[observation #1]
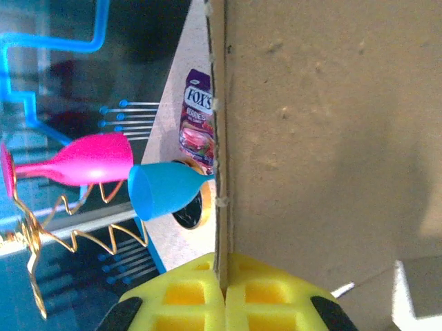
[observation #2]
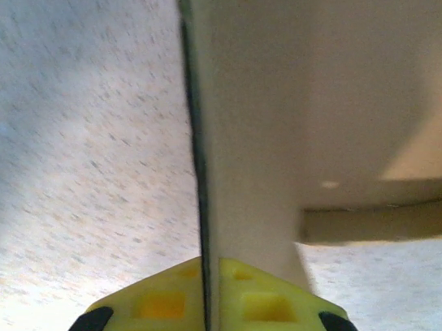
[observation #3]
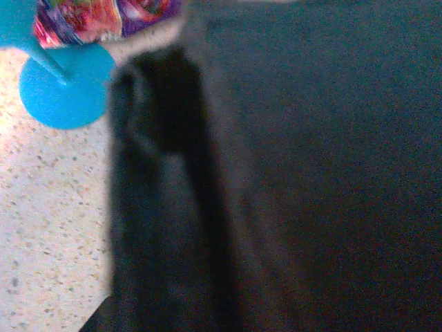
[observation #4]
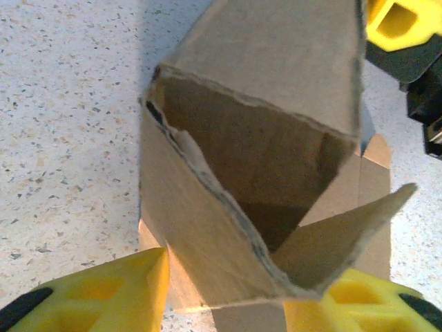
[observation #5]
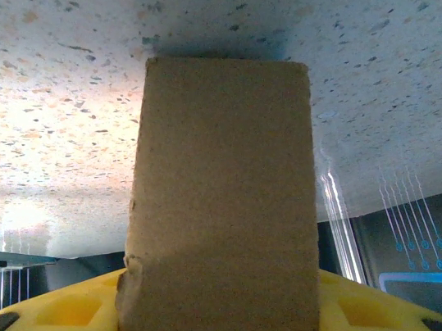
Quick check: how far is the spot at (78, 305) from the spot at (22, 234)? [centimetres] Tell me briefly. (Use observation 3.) About 6.4cm, straight-line.
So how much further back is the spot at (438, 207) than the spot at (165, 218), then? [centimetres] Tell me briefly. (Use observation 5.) I'd say 52.0cm.
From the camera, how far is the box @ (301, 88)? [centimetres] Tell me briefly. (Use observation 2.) It's 24.6cm away.
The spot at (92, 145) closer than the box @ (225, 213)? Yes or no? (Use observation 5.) No.
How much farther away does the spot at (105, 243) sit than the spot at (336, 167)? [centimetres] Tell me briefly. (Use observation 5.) Around 24.7cm deeper.
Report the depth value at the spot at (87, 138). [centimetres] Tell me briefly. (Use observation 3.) It's 20.0cm away.
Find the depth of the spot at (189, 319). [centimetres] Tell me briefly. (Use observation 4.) 16.3cm, roughly.
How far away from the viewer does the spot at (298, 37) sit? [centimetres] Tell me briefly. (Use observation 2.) About 23.2cm from the camera.
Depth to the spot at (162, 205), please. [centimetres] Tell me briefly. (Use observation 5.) I'd estimate 6.9cm.
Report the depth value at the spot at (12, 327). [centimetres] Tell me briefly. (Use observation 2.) It's about 24.8cm away.
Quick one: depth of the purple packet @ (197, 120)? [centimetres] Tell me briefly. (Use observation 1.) Maybe 47.3cm.
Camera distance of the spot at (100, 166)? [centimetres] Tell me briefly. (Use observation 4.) About 17.0cm from the camera.
